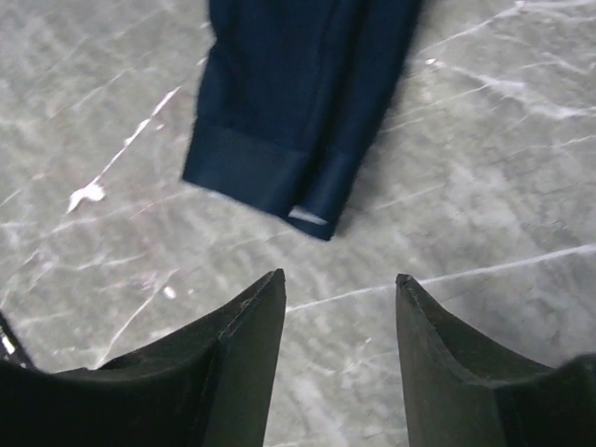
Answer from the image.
In this picture, how far from the camera is pixel column 499, row 302?
(A) 6 centimetres (B) 11 centimetres (C) 35 centimetres (D) 19 centimetres
(D)

quick check: pixel column 206, row 437 or pixel column 240, row 211 closer to cam?
(A) pixel column 240, row 211 (B) pixel column 206, row 437
(B)

Who is nearer to the camera, pixel column 193, row 77 or pixel column 293, row 14?
(A) pixel column 293, row 14 (B) pixel column 193, row 77
(A)

Which of pixel column 32, row 241 and pixel column 372, row 348 is at the front, depth-wise?
(A) pixel column 32, row 241 (B) pixel column 372, row 348
(B)

Any idea how far pixel column 240, row 211 is from pixel column 206, row 437?
(A) 29 centimetres (B) 18 centimetres
(B)

